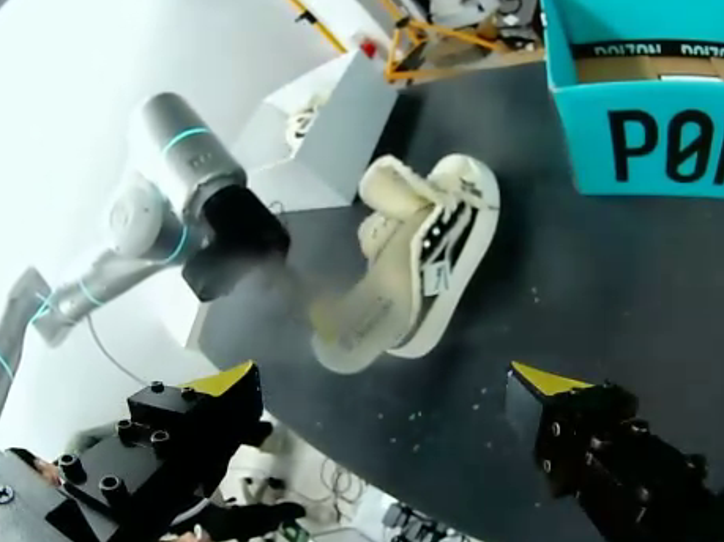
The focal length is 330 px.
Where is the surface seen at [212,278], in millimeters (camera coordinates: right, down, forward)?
(-147, 8, 305)

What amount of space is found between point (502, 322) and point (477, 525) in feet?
0.72

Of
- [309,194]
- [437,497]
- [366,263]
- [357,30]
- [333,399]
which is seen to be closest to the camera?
[437,497]

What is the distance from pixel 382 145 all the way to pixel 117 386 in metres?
1.69

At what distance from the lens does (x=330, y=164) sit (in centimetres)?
53.6

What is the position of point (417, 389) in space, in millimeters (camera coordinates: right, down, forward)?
(61, 135, 357)

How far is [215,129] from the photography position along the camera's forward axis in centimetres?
152.4

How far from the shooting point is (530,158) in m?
0.38

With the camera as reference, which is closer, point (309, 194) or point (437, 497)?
point (437, 497)

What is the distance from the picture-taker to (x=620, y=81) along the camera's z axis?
0.31 meters

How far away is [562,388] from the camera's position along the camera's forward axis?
8.3cm

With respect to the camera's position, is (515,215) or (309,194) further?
(309,194)

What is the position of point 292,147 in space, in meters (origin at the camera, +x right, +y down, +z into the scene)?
(-0.179, -0.310, 0.791)

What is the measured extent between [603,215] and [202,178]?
428 millimetres

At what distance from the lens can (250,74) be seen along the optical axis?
5.197 ft

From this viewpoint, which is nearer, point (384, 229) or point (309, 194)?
point (384, 229)

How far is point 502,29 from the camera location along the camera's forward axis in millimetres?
1272

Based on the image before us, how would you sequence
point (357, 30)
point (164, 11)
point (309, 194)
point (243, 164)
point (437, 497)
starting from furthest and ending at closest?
1. point (357, 30)
2. point (164, 11)
3. point (243, 164)
4. point (309, 194)
5. point (437, 497)

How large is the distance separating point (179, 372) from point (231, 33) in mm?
1888

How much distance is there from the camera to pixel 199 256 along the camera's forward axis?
30.3cm

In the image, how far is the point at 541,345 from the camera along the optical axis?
288mm

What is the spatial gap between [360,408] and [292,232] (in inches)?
15.51

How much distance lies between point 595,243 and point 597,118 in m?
0.13
